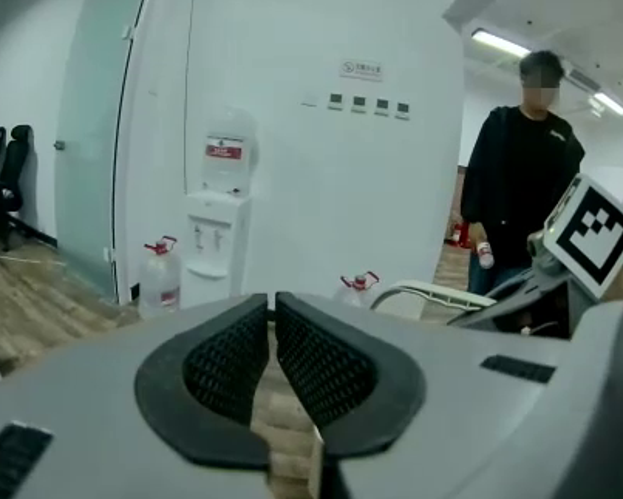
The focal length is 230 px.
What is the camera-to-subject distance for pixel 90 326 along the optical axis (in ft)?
3.370

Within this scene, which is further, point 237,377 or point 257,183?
point 257,183

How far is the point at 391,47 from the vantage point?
3.217ft

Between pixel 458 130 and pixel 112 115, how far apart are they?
201.8cm

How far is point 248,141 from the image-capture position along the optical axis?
1022 mm

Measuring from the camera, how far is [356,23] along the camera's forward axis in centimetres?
92.5

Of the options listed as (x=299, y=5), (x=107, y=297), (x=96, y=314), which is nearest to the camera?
(x=299, y=5)

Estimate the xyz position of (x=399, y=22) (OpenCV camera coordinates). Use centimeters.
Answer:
(58.1, -124.5, 92.0)

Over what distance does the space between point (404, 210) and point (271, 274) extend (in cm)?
87.7

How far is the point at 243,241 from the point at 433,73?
147.3cm

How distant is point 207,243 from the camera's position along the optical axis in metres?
1.123

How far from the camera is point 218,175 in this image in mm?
1027

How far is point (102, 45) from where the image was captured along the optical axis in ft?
2.301

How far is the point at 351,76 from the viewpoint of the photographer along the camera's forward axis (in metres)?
1.046

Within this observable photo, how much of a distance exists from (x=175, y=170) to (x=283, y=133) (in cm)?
71.6

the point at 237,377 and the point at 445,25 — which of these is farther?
the point at 445,25

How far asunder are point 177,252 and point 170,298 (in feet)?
0.903

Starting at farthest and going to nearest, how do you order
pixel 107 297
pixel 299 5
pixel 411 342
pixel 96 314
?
pixel 107 297 → pixel 96 314 → pixel 299 5 → pixel 411 342

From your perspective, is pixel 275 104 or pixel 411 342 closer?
pixel 411 342

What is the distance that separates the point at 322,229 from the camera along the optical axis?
53.46 inches

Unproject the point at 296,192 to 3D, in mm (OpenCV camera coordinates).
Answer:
(-83, -319, 1281)

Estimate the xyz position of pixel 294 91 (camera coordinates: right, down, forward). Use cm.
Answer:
(-7.0, -84.9, 107.2)

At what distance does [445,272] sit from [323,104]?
9.630ft
